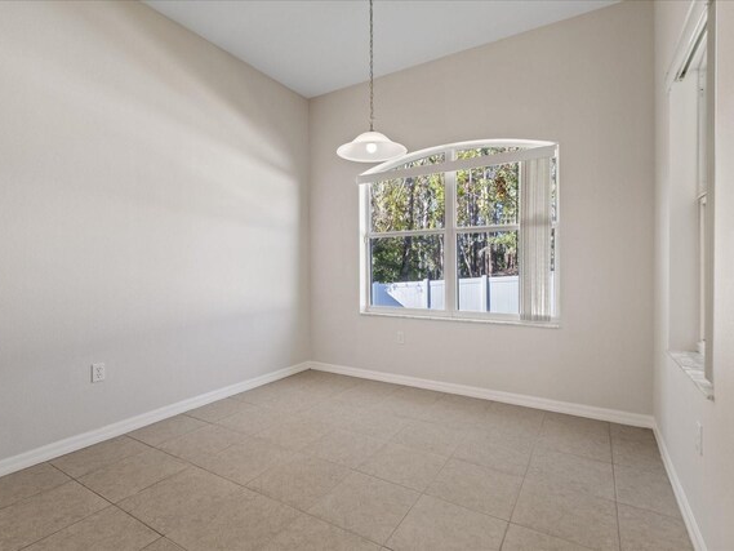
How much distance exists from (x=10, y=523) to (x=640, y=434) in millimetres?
3731

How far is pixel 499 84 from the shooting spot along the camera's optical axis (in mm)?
3363

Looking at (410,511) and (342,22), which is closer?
(410,511)

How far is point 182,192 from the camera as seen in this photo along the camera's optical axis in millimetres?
3237

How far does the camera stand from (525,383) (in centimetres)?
327

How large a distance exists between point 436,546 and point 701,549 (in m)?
1.07

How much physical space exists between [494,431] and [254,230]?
282 centimetres

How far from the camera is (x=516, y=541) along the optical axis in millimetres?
1677

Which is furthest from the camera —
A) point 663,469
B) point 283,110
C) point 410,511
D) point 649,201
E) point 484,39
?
point 283,110

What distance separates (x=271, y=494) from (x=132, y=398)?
154 cm

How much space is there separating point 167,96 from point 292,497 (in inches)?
121

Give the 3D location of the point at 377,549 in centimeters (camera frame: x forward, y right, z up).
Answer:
(165, 4, -117)

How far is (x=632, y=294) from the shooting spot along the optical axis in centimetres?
285

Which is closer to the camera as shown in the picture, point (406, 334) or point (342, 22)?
point (342, 22)

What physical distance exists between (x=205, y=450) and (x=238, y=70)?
11.0ft

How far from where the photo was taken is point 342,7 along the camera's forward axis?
117 inches

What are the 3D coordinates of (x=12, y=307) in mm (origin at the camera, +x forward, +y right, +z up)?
(2324, -2114, -192)

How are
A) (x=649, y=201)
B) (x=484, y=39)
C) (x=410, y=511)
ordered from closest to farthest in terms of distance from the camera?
(x=410, y=511) → (x=649, y=201) → (x=484, y=39)

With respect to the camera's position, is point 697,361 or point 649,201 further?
point 649,201

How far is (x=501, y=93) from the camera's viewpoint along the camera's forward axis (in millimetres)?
3359

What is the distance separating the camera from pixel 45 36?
2459 mm

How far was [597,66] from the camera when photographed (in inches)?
116

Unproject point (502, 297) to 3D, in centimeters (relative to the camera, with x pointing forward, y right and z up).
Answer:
(351, 125, -20)
